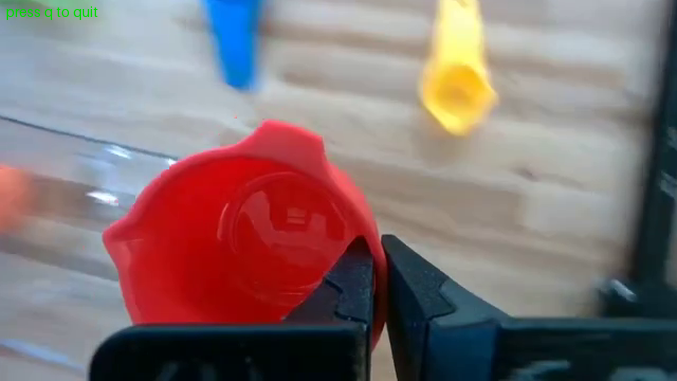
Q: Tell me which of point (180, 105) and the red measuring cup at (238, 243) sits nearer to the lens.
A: red measuring cup at (238, 243)
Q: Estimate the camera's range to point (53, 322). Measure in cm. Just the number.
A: 34.9
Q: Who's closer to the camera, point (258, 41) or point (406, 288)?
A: point (406, 288)
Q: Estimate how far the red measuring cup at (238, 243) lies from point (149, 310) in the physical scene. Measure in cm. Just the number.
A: 3.8
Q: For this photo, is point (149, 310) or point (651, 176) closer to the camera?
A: point (149, 310)
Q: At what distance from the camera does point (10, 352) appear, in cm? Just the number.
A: 35.2
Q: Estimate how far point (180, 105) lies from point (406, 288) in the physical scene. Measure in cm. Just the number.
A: 34.6
